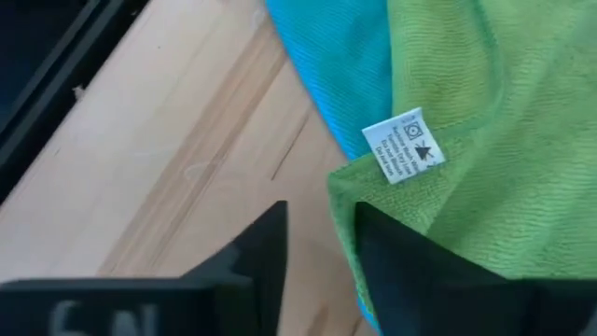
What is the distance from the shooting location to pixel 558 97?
0.134 meters

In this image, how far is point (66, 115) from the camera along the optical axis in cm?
16.7

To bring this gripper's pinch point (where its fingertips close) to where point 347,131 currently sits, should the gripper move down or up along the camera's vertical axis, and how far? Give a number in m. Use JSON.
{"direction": "up", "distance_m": 0.036}

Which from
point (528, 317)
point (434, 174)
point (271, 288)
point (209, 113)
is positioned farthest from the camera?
point (209, 113)

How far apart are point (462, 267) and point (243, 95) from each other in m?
0.129

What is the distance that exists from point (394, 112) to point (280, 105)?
0.056 metres

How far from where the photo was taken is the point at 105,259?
5.82 inches

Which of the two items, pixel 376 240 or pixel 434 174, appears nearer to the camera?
pixel 376 240

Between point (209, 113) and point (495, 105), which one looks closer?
point (495, 105)

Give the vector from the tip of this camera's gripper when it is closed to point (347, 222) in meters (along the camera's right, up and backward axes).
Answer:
(0.007, -0.002, -0.006)

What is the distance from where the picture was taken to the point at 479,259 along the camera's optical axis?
0.118m

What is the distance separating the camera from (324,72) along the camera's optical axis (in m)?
0.150

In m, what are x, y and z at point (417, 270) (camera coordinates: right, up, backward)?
(0.025, -0.021, -0.064)

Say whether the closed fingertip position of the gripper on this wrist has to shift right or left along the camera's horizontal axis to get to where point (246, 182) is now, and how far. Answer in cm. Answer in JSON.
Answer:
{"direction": "left", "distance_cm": 3.6}

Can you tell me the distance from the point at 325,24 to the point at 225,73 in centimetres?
5.8

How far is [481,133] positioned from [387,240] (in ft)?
0.266

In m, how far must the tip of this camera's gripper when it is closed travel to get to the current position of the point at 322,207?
0.034

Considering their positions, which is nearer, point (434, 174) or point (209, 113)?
point (434, 174)

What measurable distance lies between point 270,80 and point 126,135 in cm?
8.1

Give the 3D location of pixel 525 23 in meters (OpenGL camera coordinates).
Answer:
(0.105, 0.068, -0.141)

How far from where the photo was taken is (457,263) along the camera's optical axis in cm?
6.3

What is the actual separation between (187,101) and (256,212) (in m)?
0.070

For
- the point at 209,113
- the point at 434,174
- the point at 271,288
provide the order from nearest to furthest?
the point at 271,288
the point at 434,174
the point at 209,113

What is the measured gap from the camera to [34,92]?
16.6 cm

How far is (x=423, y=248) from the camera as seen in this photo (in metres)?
0.070

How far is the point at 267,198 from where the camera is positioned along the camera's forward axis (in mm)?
146

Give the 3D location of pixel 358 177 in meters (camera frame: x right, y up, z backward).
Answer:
(0.024, -0.004, -0.126)
